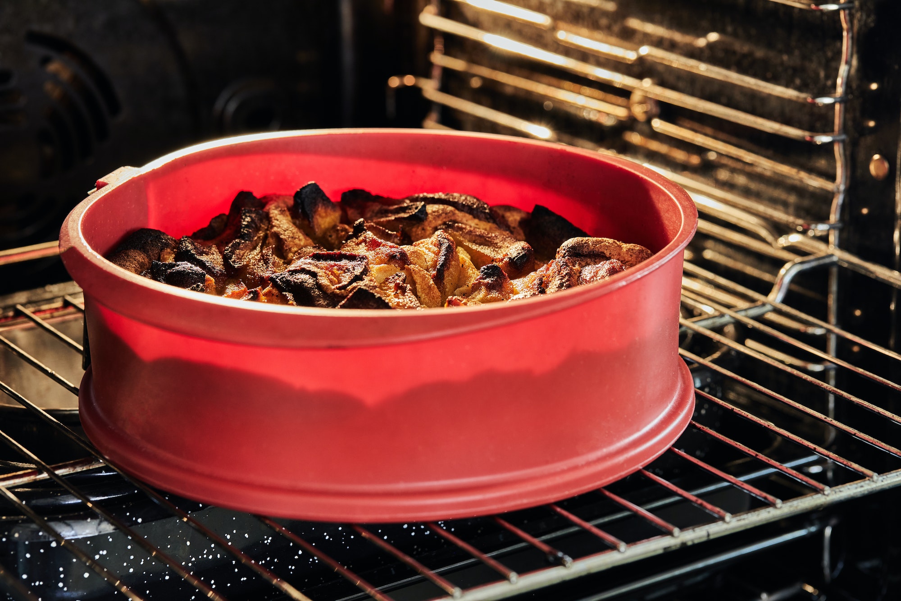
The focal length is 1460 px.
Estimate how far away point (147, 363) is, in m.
0.596
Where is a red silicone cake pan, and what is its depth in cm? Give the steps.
Position in the image: (384, 364)
Edges: (92, 342), (673, 337)
Apparent span = sqrt((673 - 92)^2 + (342 - 337)^2) = 581 px
Physical span: about 23.5 cm
Depth = focal length * physical span / apparent span = 1460 * 23.5 / 581 = 59.1 cm
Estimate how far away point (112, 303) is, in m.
0.588
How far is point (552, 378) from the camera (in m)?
0.584
